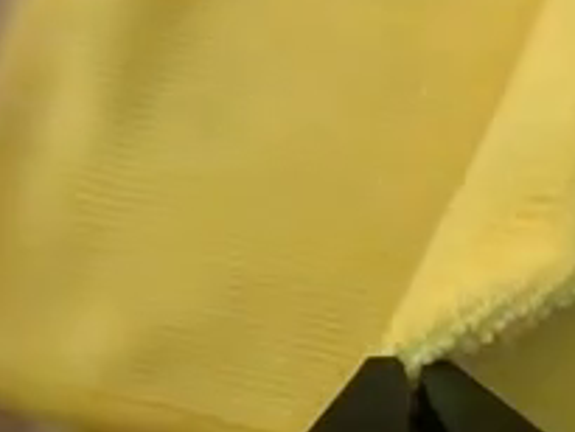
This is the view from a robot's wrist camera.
Prompt: Let me know the depth of the surface at <18, 427>. Use inches.
Response: 6.3 in

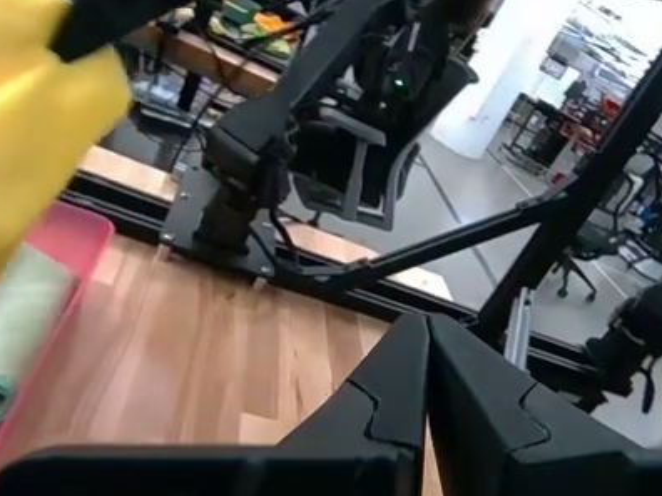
Prompt: Let me know the depth of the surface at <580, 364>. Use inches.
Response: 29.6 in

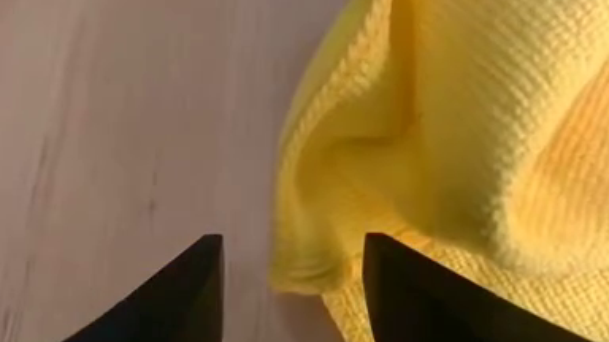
Prompt: Let me know the depth of the surface at <114, 301>. Use inches.
Response: 4.9 in

